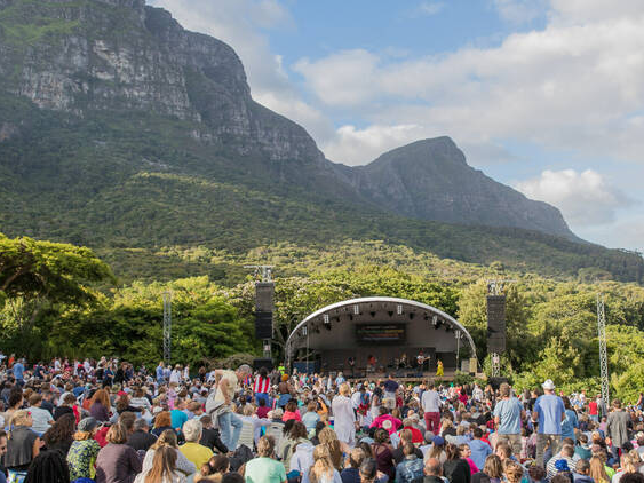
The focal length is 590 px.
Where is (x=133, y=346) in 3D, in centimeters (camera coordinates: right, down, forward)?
(-821, 456, 2597)

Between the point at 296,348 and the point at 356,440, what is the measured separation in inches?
849

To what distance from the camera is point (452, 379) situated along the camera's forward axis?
25446mm

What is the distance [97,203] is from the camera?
62731 mm

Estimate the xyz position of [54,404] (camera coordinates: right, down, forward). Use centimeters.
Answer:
(-343, 209, 767)

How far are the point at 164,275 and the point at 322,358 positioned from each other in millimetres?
18464

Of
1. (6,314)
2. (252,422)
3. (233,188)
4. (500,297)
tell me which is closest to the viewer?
(252,422)

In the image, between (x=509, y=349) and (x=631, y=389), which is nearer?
(x=631, y=389)

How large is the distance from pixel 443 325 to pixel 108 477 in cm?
2544

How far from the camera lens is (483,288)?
32.5 meters

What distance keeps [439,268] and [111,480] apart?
61.2 meters

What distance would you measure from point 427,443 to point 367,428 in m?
2.26

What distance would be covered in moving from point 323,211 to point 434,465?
245 ft

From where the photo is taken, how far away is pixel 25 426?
4791 millimetres

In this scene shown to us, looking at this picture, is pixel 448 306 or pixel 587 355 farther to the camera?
pixel 448 306

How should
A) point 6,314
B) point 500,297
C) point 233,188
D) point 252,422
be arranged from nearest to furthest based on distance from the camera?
point 252,422, point 500,297, point 6,314, point 233,188

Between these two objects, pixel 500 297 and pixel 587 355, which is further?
pixel 587 355

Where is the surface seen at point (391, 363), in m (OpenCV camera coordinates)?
(3.39, 5.90, 28.64)

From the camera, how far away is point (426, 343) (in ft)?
95.2

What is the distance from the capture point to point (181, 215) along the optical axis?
61877mm

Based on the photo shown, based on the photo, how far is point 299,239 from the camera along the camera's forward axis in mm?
63087

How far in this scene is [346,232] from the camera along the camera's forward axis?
70.5 meters

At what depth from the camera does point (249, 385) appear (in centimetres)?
1190
